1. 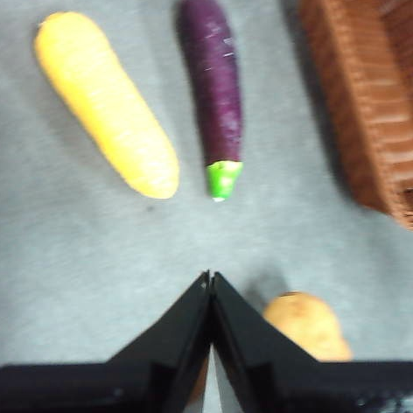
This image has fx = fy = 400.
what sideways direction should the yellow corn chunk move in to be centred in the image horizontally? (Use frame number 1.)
right
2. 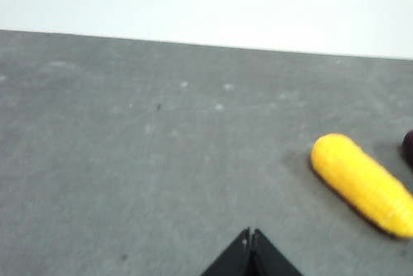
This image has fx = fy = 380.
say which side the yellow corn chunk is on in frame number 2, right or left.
right
